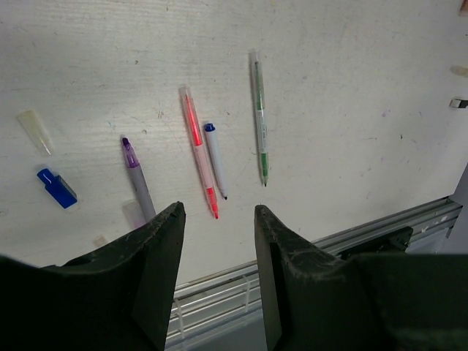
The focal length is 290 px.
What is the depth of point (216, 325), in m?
0.410
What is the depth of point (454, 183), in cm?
61.1
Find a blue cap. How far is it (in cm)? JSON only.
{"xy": [57, 186], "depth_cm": 21.8}
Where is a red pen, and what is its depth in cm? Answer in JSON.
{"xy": [187, 102], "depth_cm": 24.5}
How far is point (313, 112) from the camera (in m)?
0.330
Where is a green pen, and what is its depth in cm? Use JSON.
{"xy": [256, 65], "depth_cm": 26.5}
